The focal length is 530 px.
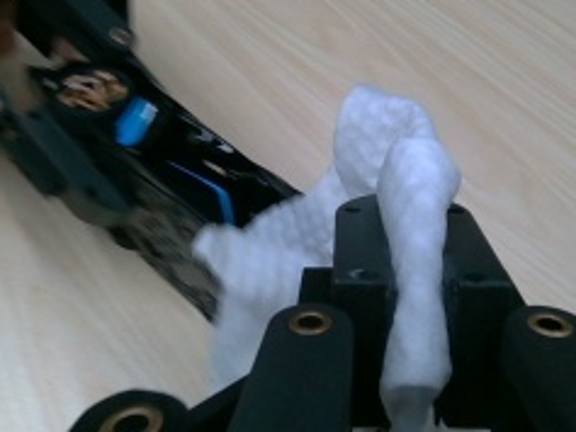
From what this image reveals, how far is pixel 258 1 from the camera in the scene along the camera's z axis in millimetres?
300

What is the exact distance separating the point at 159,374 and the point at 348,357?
0.399ft

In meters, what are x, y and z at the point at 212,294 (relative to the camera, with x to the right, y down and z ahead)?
(-0.023, 0.024, 0.168)

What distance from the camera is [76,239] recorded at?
0.201 meters

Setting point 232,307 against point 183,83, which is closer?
point 232,307

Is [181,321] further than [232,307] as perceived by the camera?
Yes

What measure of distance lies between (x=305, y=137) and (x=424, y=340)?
0.168 m

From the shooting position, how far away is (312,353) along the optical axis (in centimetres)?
6.4

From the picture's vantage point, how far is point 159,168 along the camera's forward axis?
15.2 cm

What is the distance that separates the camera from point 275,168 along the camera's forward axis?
0.223 meters

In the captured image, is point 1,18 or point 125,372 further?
point 1,18

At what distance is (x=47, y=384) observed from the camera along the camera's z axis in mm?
169

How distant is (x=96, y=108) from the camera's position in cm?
15.6

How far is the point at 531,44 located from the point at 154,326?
245mm

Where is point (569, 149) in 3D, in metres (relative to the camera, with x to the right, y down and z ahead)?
(0.131, -0.031, 0.231)

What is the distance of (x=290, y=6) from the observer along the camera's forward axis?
0.298 metres

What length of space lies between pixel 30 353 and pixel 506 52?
261mm

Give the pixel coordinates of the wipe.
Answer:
(402, 200)
